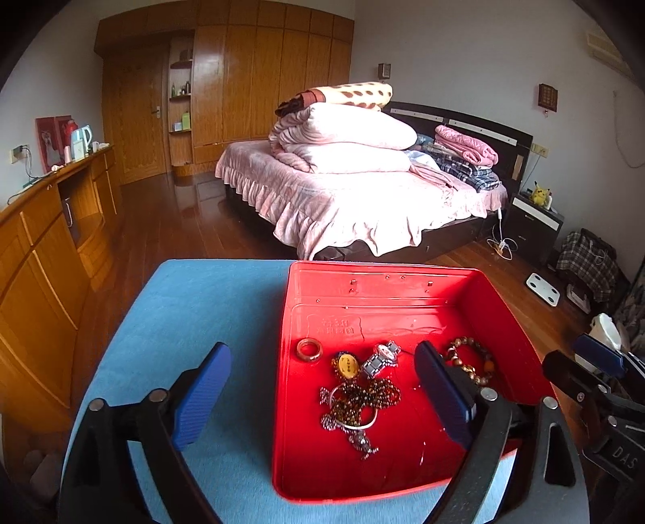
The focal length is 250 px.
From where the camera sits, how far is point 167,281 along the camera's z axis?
32.2cm

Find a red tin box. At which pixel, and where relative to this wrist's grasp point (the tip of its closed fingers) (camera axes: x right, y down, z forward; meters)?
(387, 277), offset (0.077, -0.031, 0.155)

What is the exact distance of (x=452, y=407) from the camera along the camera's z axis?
6.9 centimetres

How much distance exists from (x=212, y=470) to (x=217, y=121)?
3337mm

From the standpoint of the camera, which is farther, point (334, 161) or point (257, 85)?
point (257, 85)

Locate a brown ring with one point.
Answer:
(309,349)

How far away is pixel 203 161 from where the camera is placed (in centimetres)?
266.2

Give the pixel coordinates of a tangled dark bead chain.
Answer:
(358, 403)

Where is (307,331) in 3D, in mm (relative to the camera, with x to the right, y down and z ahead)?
(-17, 64, 276)

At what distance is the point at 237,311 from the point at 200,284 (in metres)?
0.083

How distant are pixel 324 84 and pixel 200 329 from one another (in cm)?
381.0

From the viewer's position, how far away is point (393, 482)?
0.469 feet

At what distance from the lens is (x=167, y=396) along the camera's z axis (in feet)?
0.214

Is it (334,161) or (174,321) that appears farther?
(334,161)

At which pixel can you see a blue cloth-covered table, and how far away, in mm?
[193,323], 267 mm

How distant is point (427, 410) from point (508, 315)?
14.1 centimetres

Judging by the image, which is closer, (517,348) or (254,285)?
(517,348)

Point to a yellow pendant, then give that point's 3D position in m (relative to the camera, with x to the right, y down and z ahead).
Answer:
(347, 366), at (0.025, 0.091, 0.233)

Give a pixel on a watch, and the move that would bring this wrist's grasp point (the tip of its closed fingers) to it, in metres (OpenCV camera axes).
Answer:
(381,356), offset (0.057, 0.045, 0.097)

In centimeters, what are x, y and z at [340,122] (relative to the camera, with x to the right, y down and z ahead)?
(7.3, -62.3, 87.7)

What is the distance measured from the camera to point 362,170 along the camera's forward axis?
1.068m

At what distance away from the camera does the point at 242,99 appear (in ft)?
7.991

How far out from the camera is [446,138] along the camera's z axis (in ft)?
4.524
